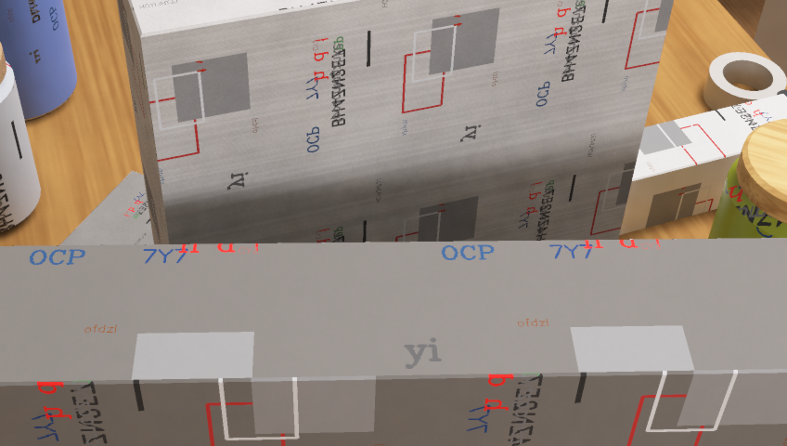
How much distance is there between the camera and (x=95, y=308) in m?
0.372

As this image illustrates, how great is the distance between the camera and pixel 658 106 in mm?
782

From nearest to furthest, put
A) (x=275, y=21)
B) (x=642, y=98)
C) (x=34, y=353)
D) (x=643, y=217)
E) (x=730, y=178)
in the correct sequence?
1. (x=34, y=353)
2. (x=275, y=21)
3. (x=642, y=98)
4. (x=730, y=178)
5. (x=643, y=217)

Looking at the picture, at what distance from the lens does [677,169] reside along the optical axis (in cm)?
67.5

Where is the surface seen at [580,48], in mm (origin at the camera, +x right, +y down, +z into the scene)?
(68, -63, 441)

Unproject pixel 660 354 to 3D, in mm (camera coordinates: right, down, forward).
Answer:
(80, 40, 366)

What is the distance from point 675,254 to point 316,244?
0.383 feet

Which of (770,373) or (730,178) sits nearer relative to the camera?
(770,373)

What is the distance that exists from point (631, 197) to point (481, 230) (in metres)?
0.209

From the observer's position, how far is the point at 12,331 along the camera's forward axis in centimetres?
36.5

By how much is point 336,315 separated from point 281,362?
0.080 feet

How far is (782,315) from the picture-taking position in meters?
0.379

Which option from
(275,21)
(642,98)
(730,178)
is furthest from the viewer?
(730,178)

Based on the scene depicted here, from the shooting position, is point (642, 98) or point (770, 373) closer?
point (770, 373)

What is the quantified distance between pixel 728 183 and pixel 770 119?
0.177 m

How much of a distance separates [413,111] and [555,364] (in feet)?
0.383

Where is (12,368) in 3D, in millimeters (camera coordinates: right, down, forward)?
(-111, 42, 355)

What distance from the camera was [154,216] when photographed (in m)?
0.484

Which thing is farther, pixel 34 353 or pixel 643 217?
pixel 643 217

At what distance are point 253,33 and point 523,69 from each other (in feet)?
0.343

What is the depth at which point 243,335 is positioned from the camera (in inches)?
14.42

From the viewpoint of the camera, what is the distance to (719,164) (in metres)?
0.686

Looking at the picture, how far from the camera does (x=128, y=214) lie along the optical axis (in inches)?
25.86
